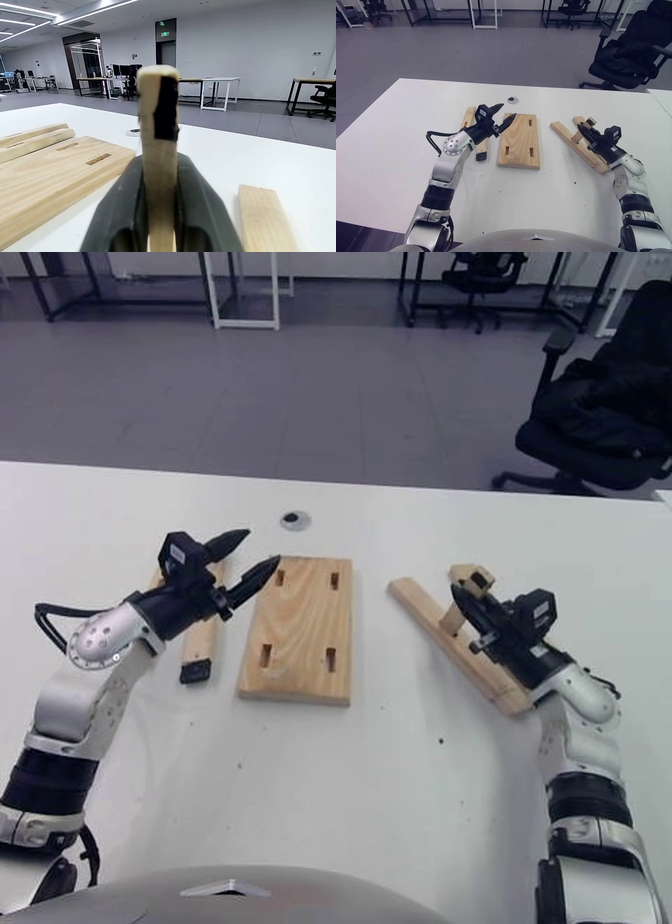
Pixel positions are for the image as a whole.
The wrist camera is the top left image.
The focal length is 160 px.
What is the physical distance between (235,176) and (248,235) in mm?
122

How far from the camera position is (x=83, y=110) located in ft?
2.29

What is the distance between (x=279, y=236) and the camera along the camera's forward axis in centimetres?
14.1

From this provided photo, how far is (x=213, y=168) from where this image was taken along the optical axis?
280mm

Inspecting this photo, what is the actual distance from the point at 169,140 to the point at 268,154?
0.33 metres

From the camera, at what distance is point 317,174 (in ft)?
0.83

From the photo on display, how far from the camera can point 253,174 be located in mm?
261

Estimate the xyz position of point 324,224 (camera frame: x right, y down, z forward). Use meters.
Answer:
(0.174, 0.097, 0.171)

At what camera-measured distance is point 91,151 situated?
29.4 cm

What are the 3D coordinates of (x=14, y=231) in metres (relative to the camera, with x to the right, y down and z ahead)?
(-0.158, 0.098, 0.160)

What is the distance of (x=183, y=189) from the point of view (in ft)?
0.21

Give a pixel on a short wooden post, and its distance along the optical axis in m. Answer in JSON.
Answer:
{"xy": [159, 126], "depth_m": 0.058}

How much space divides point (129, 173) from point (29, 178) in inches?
9.23

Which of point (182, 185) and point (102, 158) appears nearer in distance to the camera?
point (182, 185)

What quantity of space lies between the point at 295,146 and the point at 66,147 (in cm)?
46.9

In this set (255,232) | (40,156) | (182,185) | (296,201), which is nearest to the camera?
(182,185)

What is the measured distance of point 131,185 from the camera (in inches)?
2.56
